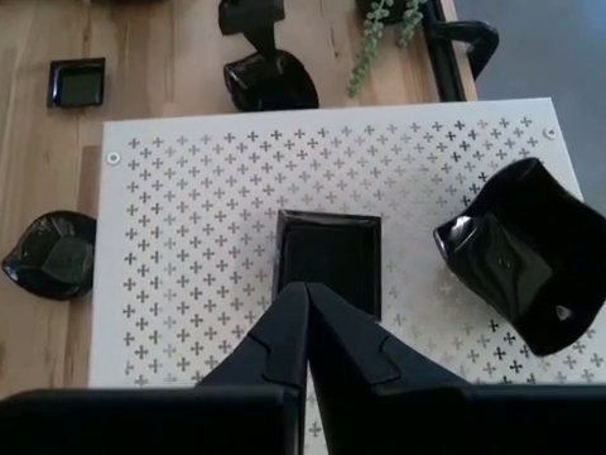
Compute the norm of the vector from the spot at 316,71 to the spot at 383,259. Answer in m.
0.306 meters
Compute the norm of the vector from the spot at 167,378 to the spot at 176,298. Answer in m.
0.045 meters
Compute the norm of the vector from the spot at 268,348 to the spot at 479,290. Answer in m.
0.195 meters
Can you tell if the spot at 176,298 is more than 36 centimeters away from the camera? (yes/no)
no
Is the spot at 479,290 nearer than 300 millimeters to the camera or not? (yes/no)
yes
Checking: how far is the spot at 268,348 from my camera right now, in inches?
2.7 inches
